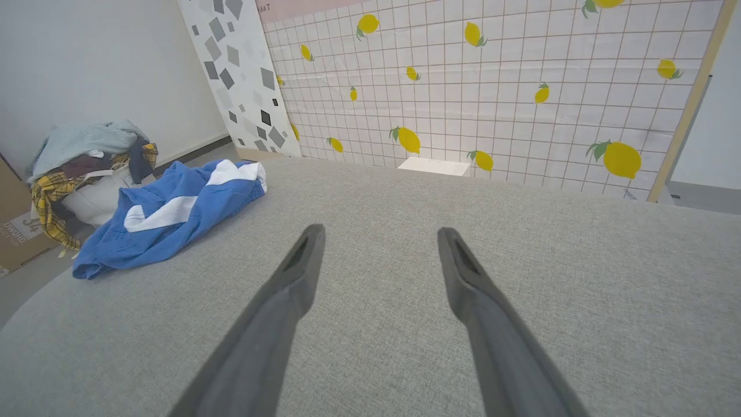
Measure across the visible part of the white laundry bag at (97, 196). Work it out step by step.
Physical span ≈ 30.3 cm
Edge pixels: (78, 218), (127, 166)
Span in the image = √((127 - 78)² + (218 - 166)²) = 71 px
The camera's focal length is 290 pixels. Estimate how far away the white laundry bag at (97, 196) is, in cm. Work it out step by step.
Depth = focal length · physical span / span in the image = 290 · 30.3 / 71 = 123.8 cm
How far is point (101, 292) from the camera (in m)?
0.322
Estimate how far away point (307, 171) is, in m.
0.508
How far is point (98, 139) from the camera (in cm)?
109.8
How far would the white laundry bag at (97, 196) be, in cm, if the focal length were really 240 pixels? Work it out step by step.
Depth = focal length · physical span / span in the image = 240 · 30.3 / 71 = 102.4 cm
